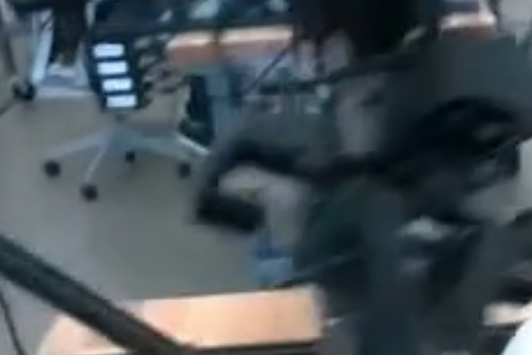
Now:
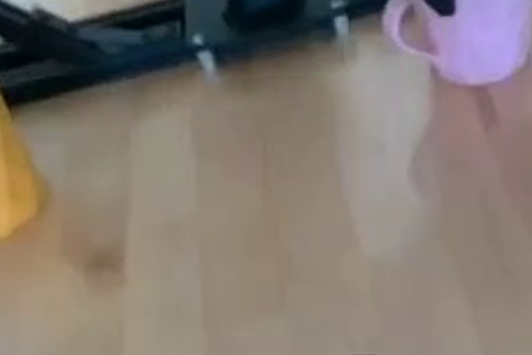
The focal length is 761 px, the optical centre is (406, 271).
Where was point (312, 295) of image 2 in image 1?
out of view
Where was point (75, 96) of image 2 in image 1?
out of view
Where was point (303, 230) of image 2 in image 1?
out of view
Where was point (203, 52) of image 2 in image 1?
out of view
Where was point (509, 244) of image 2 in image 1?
out of view
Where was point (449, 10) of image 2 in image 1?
out of view
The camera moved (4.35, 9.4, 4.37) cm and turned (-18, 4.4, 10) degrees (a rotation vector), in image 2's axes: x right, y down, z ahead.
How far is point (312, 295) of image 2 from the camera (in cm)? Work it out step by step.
Same point in image 1: out of view, so can't triangulate
Depth: about 41.7 cm
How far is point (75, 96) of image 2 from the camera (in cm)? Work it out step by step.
Same point in image 1: out of view, so can't triangulate
Depth: about 58.2 cm
